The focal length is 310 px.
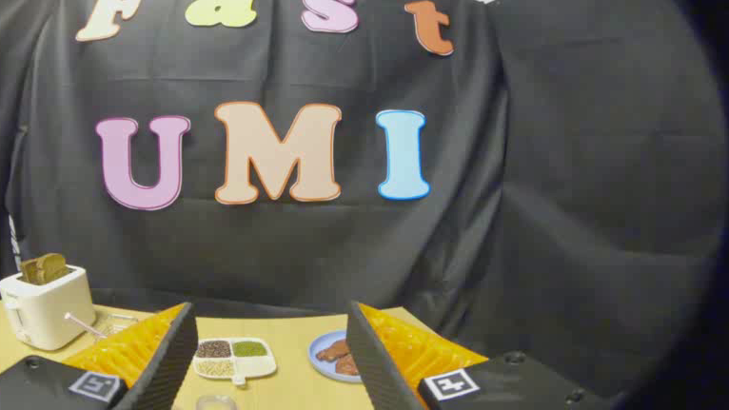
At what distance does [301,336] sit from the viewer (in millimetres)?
620

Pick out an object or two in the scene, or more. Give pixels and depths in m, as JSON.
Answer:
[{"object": "blue plate", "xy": [325, 366], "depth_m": 0.503}, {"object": "divided dish", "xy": [234, 358], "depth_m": 0.470}, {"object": "toaster", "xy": [46, 305], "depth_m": 0.300}]

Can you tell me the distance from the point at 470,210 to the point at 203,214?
2.535 feet

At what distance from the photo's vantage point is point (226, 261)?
772 mm

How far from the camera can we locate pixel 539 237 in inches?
33.04

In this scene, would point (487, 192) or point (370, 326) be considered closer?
point (370, 326)

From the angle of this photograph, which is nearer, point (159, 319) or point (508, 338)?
point (159, 319)

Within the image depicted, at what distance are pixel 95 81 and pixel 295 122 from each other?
68.5 cm

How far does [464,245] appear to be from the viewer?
36.25 inches

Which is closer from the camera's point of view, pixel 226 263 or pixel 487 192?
pixel 226 263

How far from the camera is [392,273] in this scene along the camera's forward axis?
875 mm

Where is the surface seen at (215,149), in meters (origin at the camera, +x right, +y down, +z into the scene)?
(-0.390, -0.168, 0.747)

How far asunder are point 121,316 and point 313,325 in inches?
18.66

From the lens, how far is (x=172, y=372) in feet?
0.28

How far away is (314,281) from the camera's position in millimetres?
840

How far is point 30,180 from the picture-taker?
1.869ft

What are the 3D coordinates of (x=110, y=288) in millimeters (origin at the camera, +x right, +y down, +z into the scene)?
(-741, 319, 687)

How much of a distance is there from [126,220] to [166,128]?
328 millimetres
